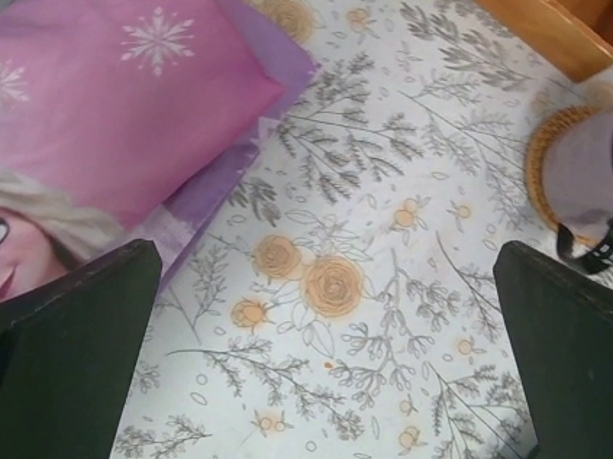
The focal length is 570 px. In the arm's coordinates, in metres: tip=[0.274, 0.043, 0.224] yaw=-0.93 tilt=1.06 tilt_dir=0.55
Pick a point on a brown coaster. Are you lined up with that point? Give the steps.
Brown coaster: pixel (534, 177)
Where the gripper would land, going straight down: (275, 270)
Gap right in the image ≈ 0.177 m
Gap up in the image ≈ 0.065 m
Image right, in the arm's axes = (cos(yaw), sin(yaw)) = (cos(-0.93), sin(-0.93)) = (0.598, -0.802)
Image up, in the arm's axes = (-sin(yaw), cos(yaw)) = (0.802, 0.598)
Move = gap right × image right + gap up × image up = 0.177 × (0.598, -0.802) + 0.065 × (0.802, 0.598) = (0.158, -0.103) m
Goal = tip + move = (0.274, 0.043) + (0.158, -0.103) = (0.432, -0.060) m
Length of the move = √(0.158² + (-0.103)²) = 0.189 m
Lined up (within 0.02 m)? 0.189 ≥ 0.02, so no
